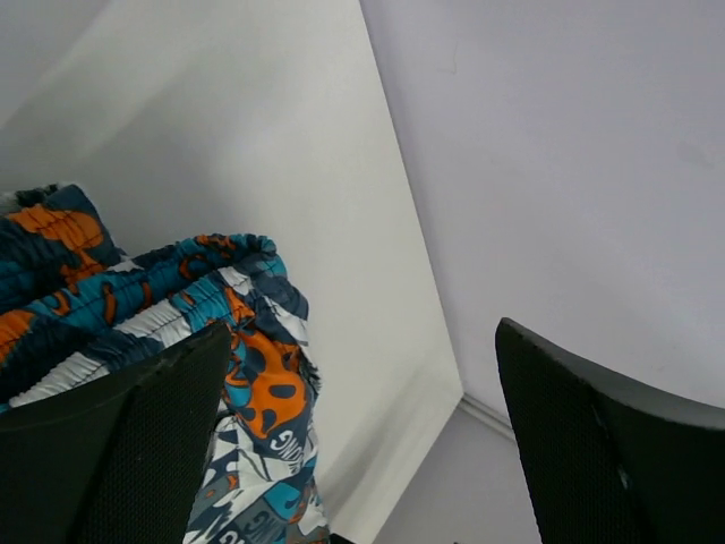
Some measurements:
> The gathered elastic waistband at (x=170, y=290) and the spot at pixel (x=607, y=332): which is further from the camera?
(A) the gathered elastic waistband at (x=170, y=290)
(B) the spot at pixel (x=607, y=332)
(B)
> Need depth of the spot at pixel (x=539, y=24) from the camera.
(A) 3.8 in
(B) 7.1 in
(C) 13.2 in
(B)
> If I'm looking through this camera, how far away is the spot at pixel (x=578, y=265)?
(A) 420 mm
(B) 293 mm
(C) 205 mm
(B)
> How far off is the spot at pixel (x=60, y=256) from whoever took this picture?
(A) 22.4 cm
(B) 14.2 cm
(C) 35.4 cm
(B)
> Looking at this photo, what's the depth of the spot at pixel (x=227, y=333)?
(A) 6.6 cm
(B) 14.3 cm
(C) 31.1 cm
(B)
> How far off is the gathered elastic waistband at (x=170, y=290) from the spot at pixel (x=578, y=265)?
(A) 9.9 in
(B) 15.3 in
(A)
